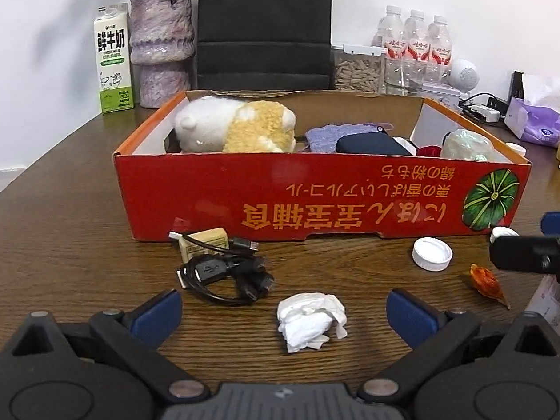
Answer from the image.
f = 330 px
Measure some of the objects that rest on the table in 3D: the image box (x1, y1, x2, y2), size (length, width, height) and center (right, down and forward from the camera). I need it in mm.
crumpled white tissue: [277, 292, 348, 353]; [31, 25, 26]; [15, 60, 164] mm

